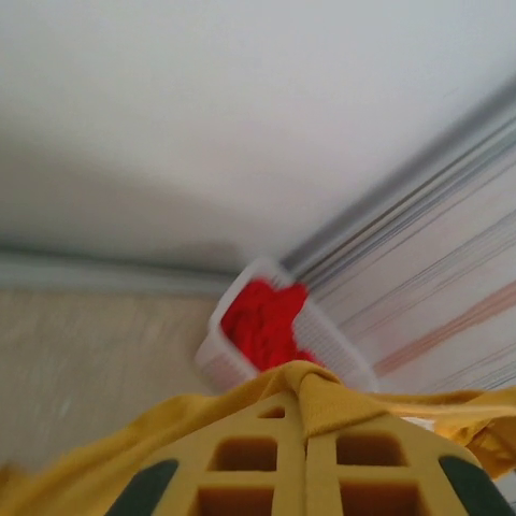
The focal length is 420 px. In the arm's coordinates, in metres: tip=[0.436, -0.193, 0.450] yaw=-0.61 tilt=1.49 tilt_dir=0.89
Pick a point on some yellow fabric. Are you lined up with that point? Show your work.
Yellow fabric: pixel (321, 398)
Where the gripper would land if lowered straight down: (304, 408)
Offset right in the picture ≈ -0.006 m, ignoring height (the point only appears right of the landing spot because of the viewpoint)
Offset up in the picture ≈ -0.007 m, ignoring height (the point only appears above the landing spot because of the viewpoint)
Picture right, in the arm's axes = (cos(yaw), sin(yaw)) = (cos(-0.61), sin(-0.61)) = (0.820, -0.573)
Picture up, in the arm's axes = (-sin(yaw), cos(yaw)) = (0.573, 0.820)
Move = offset right × picture right + offset up × picture up = -0.006 × (0.820, -0.573) + (-0.007) × (0.573, 0.820) = (-0.009, -0.002) m
New position = tip + move = (0.436, -0.193) + (-0.009, -0.002) = (0.427, -0.195) m
Length of the move = √((-0.009)² + (-0.002)²) = 0.009 m
Lined up (within 0.02 m)? 0.009 < 0.02, so yes
